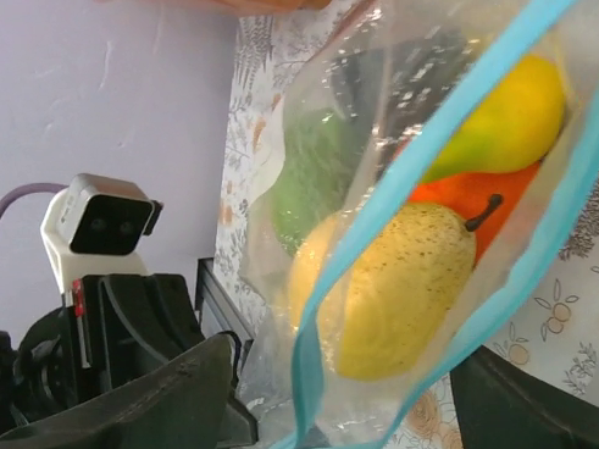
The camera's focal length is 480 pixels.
Query: If you convert top-origin pixel y to y-up coordinates using y' = height - y, which has the larger y', the yellow-green fruit at (x=509, y=107) or the yellow lemon at (x=380, y=309)?
Options: the yellow lemon | the yellow-green fruit
Result: the yellow-green fruit
Query: Seen from the wrist camera, if a straight sideways move brings the gripper against the yellow-green fruit at (x=509, y=107), which side of the yellow-green fruit at (x=509, y=107), right or left, gets touched?
Options: right | left
Result: left
Query: Looking at this photo directly, which side of the picture is the yellow-green fruit at (x=509, y=107) on, left or right?
Options: left | right
Result: right
Query: Would the yellow-green fruit at (x=509, y=107) have a smaller row number than the yellow lemon at (x=380, y=309) in an image array where row 0 is the top?
Options: no | yes
Result: yes
